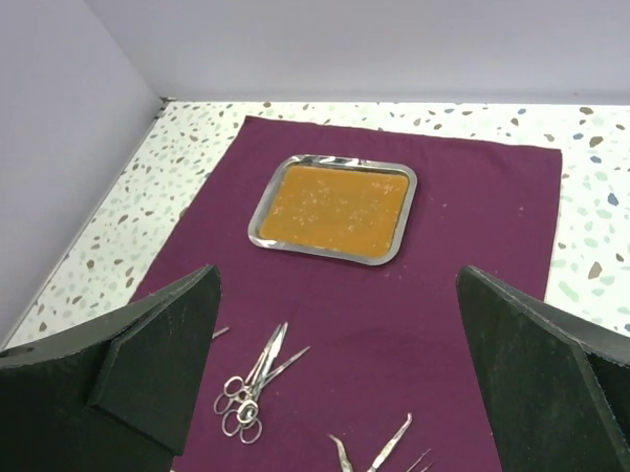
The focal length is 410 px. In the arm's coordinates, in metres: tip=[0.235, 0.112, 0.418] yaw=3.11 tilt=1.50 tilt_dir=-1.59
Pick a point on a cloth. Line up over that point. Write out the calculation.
Cloth: at (388, 357)
Going straight down, the gripper lands at: (432, 442)
Gap right in the picture ≈ -0.043 m
Gap up in the picture ≈ 0.101 m
Picture right, in the arm's axes = (cos(yaw), sin(yaw)) = (cos(3.11), sin(3.11)) = (-1.000, 0.032)
Picture up, in the arm's axes = (-sin(yaw), cos(yaw)) = (-0.032, -1.000)
Move = gap right * picture right + gap up * picture up = -0.043 * (-1.000, 0.032) + 0.101 * (-0.032, -1.000) = (0.040, -0.102) m
New position = tip + move = (0.235, 0.112) + (0.040, -0.102) = (0.275, 0.010) m
Length of the move = sqrt(0.040^2 + (-0.102)^2) = 0.110 m
Lined up already (within 0.02 m)? 0.110 >= 0.02, so no
